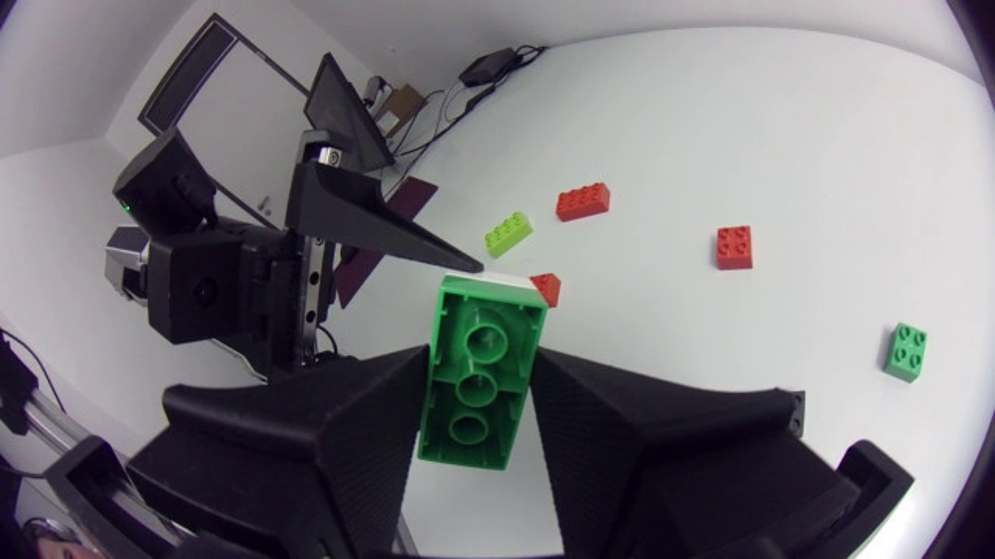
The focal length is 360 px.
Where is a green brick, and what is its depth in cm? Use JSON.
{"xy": [506, 235], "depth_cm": 45.8}
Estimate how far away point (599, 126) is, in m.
0.49
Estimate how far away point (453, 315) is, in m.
0.11
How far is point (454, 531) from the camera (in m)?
0.27
